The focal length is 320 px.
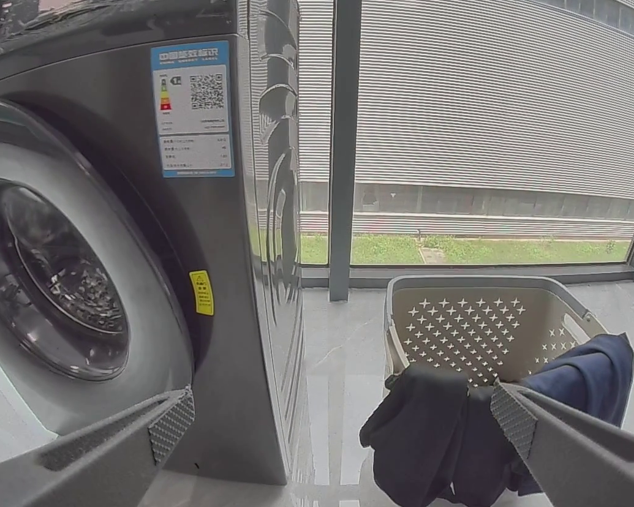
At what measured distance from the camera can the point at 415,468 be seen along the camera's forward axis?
375 mm

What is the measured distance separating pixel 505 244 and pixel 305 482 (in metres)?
1.113

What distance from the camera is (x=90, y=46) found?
8.10 inches

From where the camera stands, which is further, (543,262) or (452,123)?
(543,262)

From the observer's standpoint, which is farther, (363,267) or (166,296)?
(363,267)

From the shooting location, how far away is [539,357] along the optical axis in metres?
0.581

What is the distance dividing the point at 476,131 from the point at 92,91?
1.092 metres

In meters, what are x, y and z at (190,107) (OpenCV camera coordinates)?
(-0.104, -0.116, 0.233)

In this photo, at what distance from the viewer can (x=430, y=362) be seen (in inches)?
26.80

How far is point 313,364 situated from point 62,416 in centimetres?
60.6

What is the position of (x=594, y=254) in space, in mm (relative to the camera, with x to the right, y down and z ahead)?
(1301, 24, 1190)

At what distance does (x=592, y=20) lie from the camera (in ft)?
2.388

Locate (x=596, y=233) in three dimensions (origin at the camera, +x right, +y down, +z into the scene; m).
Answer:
(1.266, -0.072, 1.138)

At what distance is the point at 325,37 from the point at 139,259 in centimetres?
86.2

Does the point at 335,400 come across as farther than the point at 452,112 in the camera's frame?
No

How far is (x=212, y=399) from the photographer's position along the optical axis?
16.16 inches

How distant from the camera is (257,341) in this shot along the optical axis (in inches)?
13.84

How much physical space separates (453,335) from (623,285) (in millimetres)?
1215

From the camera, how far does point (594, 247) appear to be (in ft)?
3.842

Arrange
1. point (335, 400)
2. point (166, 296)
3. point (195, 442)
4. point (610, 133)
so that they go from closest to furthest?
point (166, 296) < point (195, 442) < point (335, 400) < point (610, 133)

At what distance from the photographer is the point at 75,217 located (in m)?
0.261

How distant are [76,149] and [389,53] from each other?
0.946m

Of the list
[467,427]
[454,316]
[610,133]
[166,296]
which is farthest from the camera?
[610,133]
